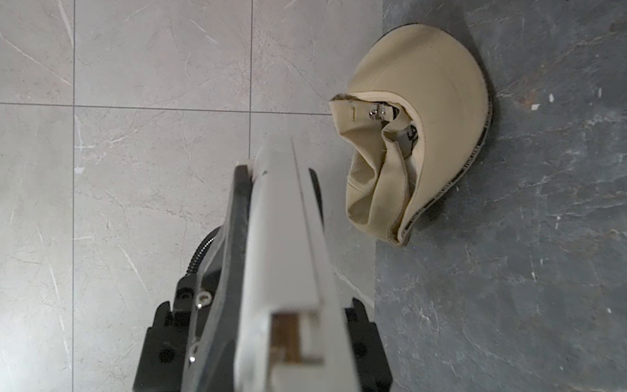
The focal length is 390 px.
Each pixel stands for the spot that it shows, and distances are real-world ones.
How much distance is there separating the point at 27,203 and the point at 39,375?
0.767 feet

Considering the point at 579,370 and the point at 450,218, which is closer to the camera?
the point at 579,370

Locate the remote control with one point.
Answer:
(279, 248)

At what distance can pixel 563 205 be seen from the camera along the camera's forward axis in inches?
10.62

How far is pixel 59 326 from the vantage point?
552mm

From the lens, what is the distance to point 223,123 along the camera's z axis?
1.853 ft

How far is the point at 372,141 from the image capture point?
0.45 metres

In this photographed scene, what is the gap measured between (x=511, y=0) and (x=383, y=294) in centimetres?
36.9

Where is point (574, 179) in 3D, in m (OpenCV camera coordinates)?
(0.165, -0.012, 0.260)

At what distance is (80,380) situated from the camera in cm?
57.3

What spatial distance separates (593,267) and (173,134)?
1.622 ft

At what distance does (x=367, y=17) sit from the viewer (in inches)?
23.49

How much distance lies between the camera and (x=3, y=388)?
548mm

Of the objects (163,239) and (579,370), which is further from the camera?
(163,239)

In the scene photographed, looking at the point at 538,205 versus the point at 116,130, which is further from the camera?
the point at 116,130

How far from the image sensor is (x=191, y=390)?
0.425 ft

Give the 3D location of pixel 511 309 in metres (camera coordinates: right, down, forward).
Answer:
(0.149, 0.078, 0.321)

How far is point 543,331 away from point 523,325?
1.7cm
